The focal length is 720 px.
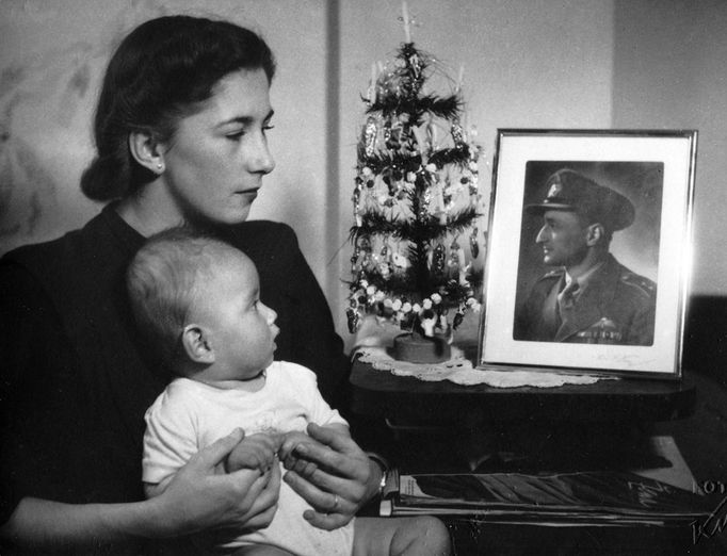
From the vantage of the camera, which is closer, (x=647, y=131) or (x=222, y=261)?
(x=222, y=261)

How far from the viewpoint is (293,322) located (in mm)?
1123

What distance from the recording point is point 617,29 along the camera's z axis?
1.13 m

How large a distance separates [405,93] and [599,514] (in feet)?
2.24

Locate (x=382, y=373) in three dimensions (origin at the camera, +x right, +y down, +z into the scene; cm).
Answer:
(3, 15, 115)

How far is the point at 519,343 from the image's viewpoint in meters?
1.14

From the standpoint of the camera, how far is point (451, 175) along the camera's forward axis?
1.18 meters

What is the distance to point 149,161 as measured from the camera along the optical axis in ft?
3.31

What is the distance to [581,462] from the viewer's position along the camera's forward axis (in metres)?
1.13

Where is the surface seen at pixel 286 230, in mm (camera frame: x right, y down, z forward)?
(-124, -76, 1146)

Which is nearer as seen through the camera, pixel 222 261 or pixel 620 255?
pixel 222 261

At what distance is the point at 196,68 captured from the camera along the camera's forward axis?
3.22 feet

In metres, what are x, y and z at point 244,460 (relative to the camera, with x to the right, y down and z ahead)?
(-0.15, 0.23, 0.90)

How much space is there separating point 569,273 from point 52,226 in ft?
2.58

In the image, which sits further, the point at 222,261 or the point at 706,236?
the point at 706,236

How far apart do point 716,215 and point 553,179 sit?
270 mm

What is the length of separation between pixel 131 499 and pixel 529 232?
27.8 inches

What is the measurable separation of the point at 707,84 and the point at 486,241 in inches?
16.8

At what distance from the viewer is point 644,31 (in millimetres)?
1131

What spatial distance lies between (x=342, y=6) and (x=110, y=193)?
1.47ft

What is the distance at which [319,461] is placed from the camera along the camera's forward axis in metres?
0.97
